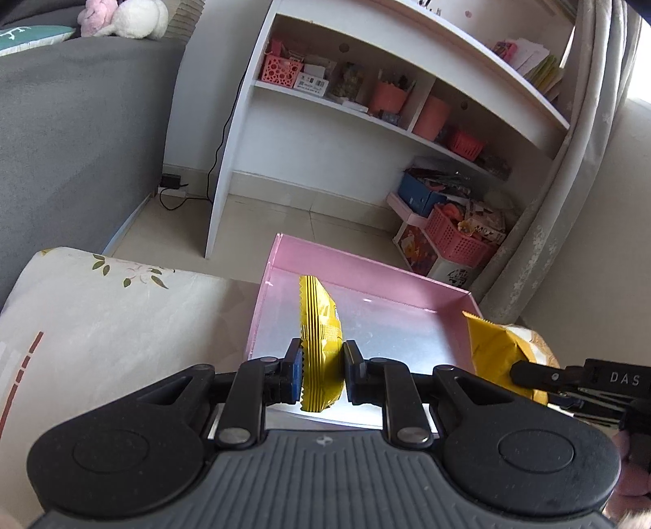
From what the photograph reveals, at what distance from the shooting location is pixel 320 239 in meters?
1.053

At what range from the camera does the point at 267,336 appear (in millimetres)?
258

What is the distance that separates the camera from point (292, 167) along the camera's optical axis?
41.69 inches

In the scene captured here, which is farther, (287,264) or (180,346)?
(287,264)

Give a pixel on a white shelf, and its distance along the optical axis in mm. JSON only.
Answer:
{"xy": [232, 136], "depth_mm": 610}

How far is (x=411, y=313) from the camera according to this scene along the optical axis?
0.347m

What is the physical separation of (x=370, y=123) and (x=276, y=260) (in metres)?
0.877

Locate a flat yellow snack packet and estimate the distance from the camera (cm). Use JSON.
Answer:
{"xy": [320, 346], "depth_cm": 13.3}

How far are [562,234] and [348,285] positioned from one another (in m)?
0.837

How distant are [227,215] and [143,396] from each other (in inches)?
38.12

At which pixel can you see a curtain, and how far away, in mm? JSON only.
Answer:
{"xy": [570, 183], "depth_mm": 602}

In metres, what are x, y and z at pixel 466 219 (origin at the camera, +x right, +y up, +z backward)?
(0.436, 0.175, -0.838)

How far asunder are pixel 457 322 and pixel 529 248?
58.5 centimetres

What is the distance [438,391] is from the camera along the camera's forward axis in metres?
0.086

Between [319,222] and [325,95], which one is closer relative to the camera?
[325,95]

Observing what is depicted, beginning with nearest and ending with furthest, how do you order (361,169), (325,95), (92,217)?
(92,217) < (325,95) < (361,169)

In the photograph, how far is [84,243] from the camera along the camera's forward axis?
464 mm

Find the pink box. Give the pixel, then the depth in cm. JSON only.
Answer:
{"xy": [366, 272], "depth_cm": 32.0}

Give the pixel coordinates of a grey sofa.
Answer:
[81,121]

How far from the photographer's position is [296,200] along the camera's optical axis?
1140 millimetres

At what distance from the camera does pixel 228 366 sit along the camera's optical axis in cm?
22.1

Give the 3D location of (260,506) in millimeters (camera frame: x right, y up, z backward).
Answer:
(-11, -39, -40)
